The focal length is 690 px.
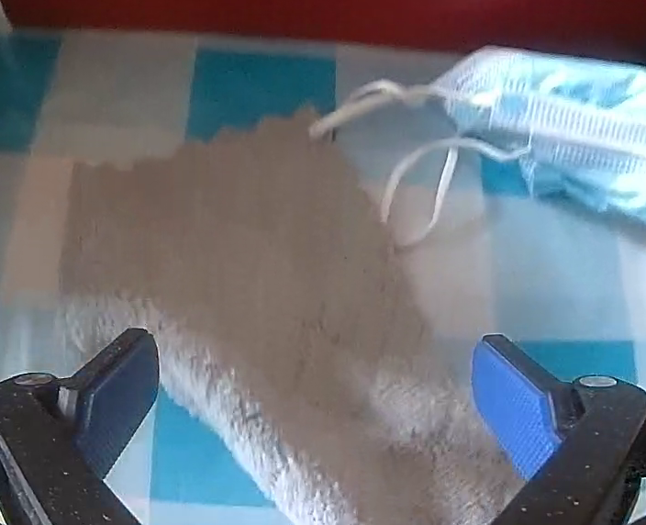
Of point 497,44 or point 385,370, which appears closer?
point 385,370

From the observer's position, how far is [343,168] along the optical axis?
24.6 centimetres

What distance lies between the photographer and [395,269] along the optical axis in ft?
0.769

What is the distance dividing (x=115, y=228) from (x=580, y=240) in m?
0.170

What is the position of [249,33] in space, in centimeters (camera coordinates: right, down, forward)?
(-3.0, -9.1, 26.2)

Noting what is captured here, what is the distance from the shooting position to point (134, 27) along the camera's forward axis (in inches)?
10.02

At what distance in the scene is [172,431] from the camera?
202mm

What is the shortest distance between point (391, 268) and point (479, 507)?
85 millimetres

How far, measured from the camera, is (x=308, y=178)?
0.797 ft

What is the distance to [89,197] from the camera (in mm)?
226

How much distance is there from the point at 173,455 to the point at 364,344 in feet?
0.230

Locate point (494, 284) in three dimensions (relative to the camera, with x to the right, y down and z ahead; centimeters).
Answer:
(6.0, 0.9, 23.8)

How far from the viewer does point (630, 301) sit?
0.795 feet

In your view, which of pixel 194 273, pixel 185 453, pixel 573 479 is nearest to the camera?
pixel 573 479

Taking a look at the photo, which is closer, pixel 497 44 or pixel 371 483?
pixel 371 483

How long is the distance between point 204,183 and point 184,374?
6.8 cm

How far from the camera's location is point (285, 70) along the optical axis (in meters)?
0.260

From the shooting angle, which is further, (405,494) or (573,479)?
(405,494)

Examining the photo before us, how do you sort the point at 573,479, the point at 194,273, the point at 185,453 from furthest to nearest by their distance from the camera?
the point at 194,273 > the point at 185,453 > the point at 573,479

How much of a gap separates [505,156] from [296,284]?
0.293 ft

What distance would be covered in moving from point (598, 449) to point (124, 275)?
17.3cm

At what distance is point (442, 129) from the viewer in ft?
0.855

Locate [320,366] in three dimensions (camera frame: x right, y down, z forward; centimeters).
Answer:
(-0.1, 3.3, 21.6)
